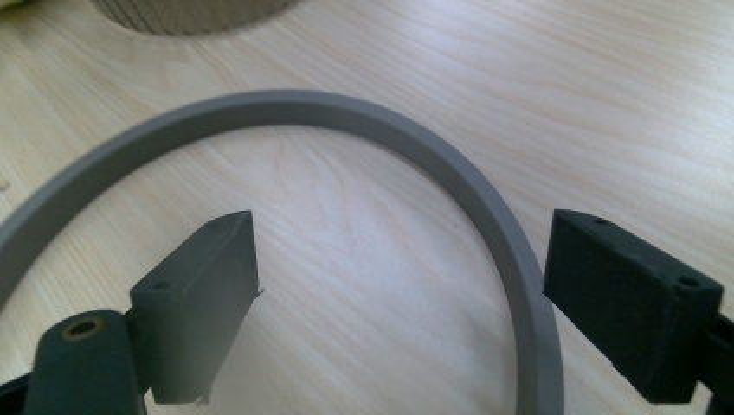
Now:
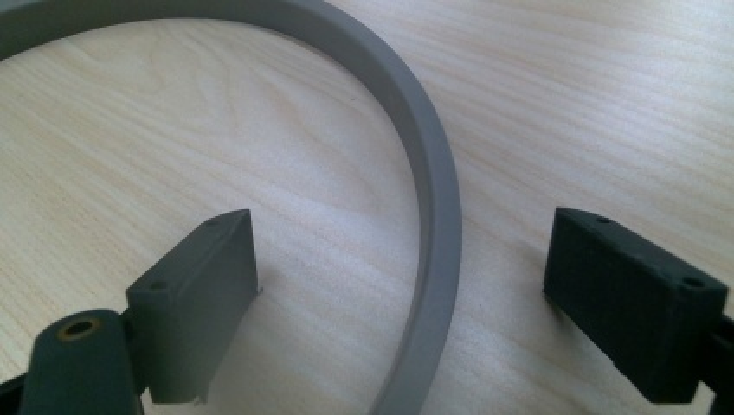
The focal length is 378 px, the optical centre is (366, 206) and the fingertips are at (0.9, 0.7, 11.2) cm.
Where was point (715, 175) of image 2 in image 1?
out of view
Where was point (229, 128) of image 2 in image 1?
[346, 246]
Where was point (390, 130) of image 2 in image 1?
[489, 261]
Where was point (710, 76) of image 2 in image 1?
out of view
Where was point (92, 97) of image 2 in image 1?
[229, 202]
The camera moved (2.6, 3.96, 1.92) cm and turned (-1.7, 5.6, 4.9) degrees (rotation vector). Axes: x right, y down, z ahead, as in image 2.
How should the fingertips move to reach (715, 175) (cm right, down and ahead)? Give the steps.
In image 1: out of view, so can't triangulate
Depth ≈ 11.8 cm
Right of the camera = (x - centre x) · depth / focal length = (715 - 366) · 11.8 / 378 = 10.9 cm
Down from the camera = (y - centre y) · depth / focal length = (175 - 206) · 11.8 / 378 = -1.0 cm
From the fingertips = (right, down, depth) - fingertips = (10.9, -1.0, 11.8) - (0.9, 0.7, 11.2) = (10.0, -1.7, 0.6) cm
Would closing now pinch that exact spot? no
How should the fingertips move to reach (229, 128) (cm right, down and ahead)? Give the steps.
In image 1: (346, 246)
Lens distortion: small
Corrected for the turn = (346, 246) rotated by (1.7, -5.6, -4.9) degrees = (312, 238)
Parallax in y = 238 - 128 = 110 px
Pixels from centre = 238 - 206 = 32 px
Depth = (focal length · move down - pixels from centre · move ahead) / parallax = (378 · 3.96 - 32 · 1.92) / 110 = (1496.88 - 61.44) / 110 = 1435.44 / 110 = 13.0 cm
Right of the camera = (x - centre x) · depth / focal length = (229 - 366) · 13.0 / 378 = -4.7 cm
Down from the camera = (y - centre y) · depth / focal length = (128 - 206) · 13.0 / 378 = -2.7 cm
From the fingertips = (right, down, depth) - fingertips = (-4.7, -2.7, 13.0) - (0.9, 0.7, 11.2) = (-5.6, -3.4, 1.8) cm
Would closing now pinch that exact spot? no
